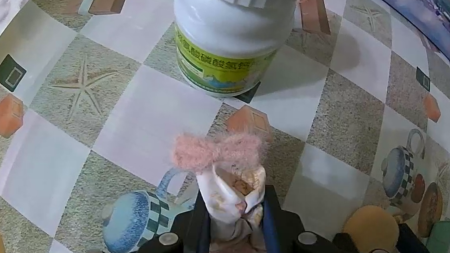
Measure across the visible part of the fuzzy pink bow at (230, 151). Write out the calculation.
Real span ≈ 4.3 cm
Opposite edges: (172, 152), (264, 151)
Span in the image = √((264 - 172)² + (152 - 151)²) = 92 px
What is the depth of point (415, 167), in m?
0.174
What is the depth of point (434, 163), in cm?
18.0
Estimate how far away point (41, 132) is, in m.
0.128
